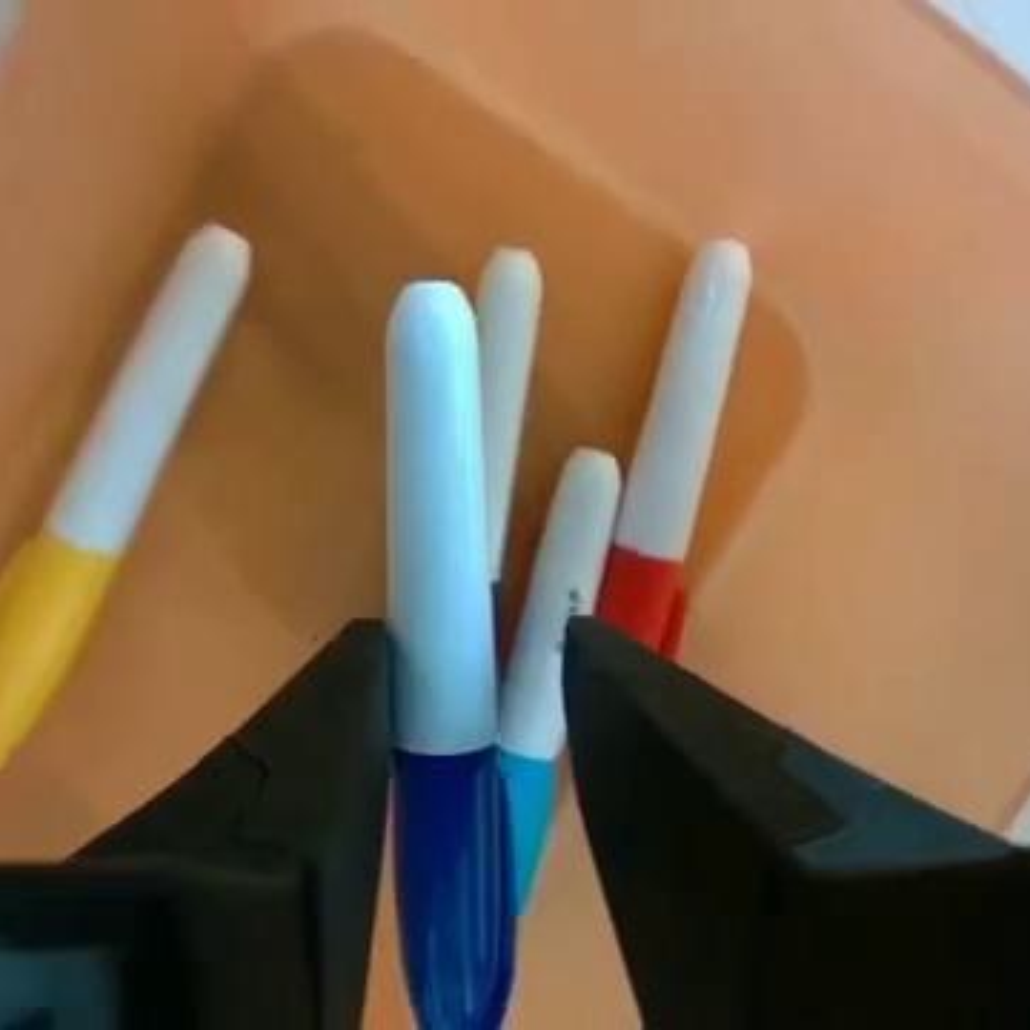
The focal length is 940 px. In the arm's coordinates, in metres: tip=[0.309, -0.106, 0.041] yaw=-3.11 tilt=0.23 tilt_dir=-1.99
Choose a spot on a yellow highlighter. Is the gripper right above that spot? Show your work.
Yellow highlighter: at (44, 602)
Where the gripper would land: (498, 674)
Gap right in the image ≈ -0.062 m
Gap up in the image ≈ 0.001 m
Image right, in the arm's axes = (cos(yaw), sin(yaw)) = (cos(-3.11), sin(-3.11)) = (-1.000, -0.032)
Image up, in the arm's axes = (-sin(yaw), cos(yaw)) = (0.032, -1.000)
Move = gap right · image right + gap up · image up = -0.062 · (-1.000, -0.032) + 0.001 · (0.032, -1.000) = (0.062, 0.001) m
Target = tip + move = (0.309, -0.106) + (0.062, 0.001) = (0.371, -0.105) m
Distance to move = √(0.062² + 0.001²) = 0.062 m
Lined up (within 0.02 m)? 0.062 ≥ 0.02, so no
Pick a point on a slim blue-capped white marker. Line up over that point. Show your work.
Slim blue-capped white marker: at (456, 914)
Where the gripper would land: (498, 674)
Gap right in the image ≈ -0.008 m
Gap up in the image ≈ -0.021 m
Image right, in the arm's axes = (cos(yaw), sin(yaw)) = (cos(-3.11), sin(-3.11)) = (-1.000, -0.032)
Image up, in the arm's axes = (-sin(yaw), cos(yaw)) = (0.032, -1.000)
Move = gap right · image right + gap up · image up = -0.008 · (-1.000, -0.032) + (-0.021) · (0.032, -1.000) = (0.007, 0.021) m
Target = tip + move = (0.309, -0.106) + (0.007, 0.021) = (0.316, -0.085) m
Distance to move = √(0.007² + 0.021²) = 0.022 m
Lined up before moving (within 0.02 m)? 0.022 ≥ 0.02, so no
